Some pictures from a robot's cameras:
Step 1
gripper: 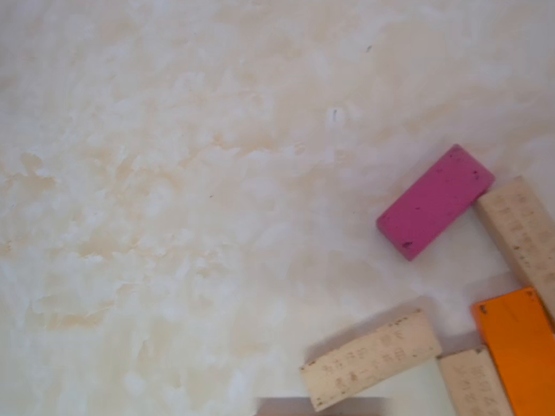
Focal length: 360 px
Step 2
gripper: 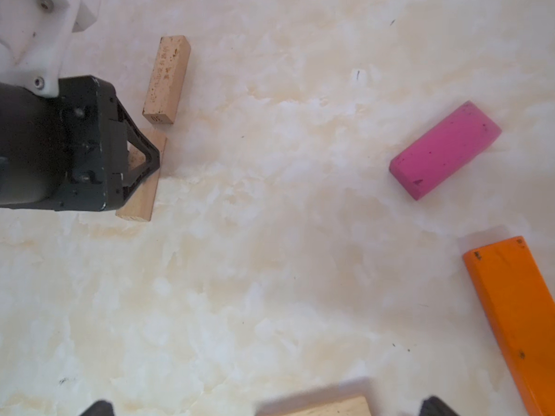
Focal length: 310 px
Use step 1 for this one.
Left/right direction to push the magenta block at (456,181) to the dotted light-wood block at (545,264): right.
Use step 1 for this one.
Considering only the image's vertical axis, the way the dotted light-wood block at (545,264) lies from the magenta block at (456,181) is down.
